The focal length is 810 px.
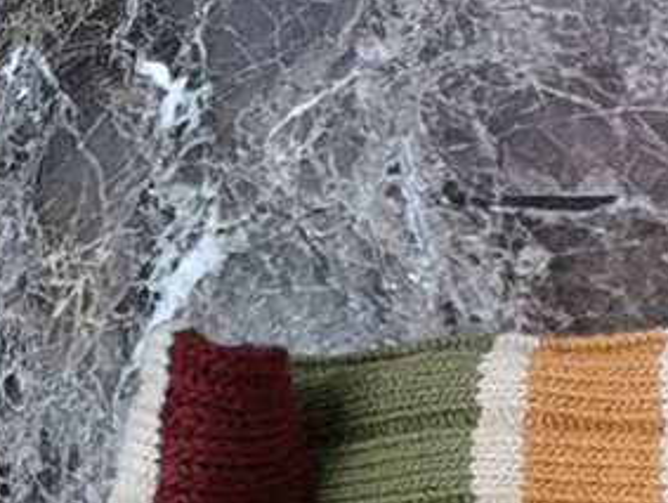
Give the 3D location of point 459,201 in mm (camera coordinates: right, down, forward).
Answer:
(19, -7, 119)

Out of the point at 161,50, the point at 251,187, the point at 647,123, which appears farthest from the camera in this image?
the point at 161,50

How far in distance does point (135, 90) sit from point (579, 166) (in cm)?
10.1

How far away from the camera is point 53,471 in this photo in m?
0.133

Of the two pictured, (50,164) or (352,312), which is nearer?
(352,312)

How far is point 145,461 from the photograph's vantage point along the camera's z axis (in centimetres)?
9.1

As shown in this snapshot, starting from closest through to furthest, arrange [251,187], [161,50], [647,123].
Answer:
[647,123]
[251,187]
[161,50]

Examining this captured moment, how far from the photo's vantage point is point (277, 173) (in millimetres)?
139

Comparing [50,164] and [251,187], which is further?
[50,164]

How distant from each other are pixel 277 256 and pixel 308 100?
3.1 centimetres

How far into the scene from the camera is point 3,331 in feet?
0.515

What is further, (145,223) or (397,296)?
(145,223)

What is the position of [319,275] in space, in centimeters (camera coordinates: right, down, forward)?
(-0.2, 0.4, 12.5)

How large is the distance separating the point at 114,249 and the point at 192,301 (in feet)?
0.084

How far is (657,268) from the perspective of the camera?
100 millimetres

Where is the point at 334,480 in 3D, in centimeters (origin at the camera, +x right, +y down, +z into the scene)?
(0.1, 2.9, 10.0)

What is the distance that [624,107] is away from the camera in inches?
4.41

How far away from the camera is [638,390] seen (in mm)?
88

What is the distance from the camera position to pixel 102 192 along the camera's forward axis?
0.529ft

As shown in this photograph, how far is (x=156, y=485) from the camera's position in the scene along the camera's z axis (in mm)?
89

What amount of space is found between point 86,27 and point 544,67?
124 mm

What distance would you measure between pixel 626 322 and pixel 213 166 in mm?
81

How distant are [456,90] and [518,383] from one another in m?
0.054
